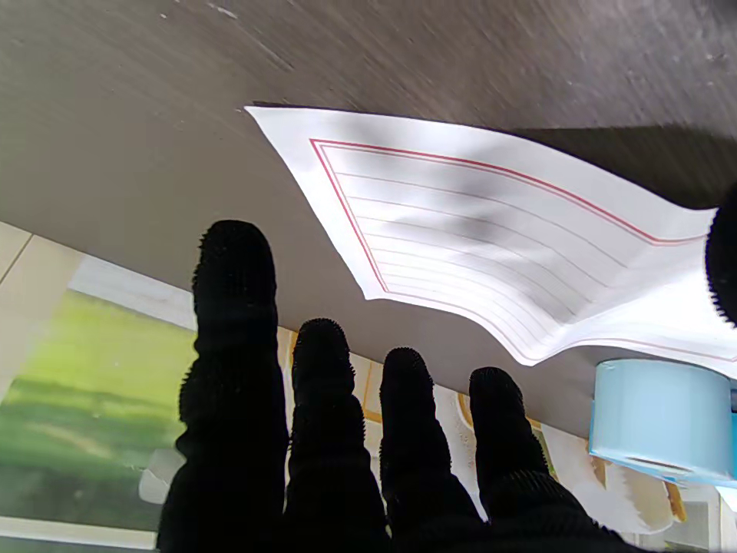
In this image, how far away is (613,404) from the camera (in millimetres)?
273

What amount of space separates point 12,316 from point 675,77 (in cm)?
47.2

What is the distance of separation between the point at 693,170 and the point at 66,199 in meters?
0.321

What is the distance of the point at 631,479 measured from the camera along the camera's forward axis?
899mm

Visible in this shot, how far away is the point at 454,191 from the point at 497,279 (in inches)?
2.91

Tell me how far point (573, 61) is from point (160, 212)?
23.0 centimetres

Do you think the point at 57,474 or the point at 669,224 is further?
the point at 57,474

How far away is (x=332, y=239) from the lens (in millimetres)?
212

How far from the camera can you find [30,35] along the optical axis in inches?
5.33

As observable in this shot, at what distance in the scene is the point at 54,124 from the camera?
0.186 meters

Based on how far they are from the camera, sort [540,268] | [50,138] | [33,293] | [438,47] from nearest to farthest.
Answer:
[438,47]
[540,268]
[50,138]
[33,293]

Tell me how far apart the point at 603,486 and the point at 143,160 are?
1.000 meters

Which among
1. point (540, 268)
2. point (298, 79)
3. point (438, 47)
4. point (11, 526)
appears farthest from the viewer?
point (11, 526)

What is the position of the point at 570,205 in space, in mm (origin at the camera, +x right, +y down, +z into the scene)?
(66, -23, 131)

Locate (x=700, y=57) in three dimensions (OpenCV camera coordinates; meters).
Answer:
(0.067, -0.045, 0.079)

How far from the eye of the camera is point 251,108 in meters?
0.134

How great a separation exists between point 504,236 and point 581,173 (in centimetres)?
4.8

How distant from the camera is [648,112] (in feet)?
0.307

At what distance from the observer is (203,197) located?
0.696 ft

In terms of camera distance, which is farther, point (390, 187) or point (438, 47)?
point (390, 187)

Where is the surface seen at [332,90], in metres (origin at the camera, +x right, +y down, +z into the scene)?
(-0.010, -0.052, 0.118)

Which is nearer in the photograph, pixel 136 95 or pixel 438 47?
pixel 438 47

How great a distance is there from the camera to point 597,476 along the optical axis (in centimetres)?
83.5
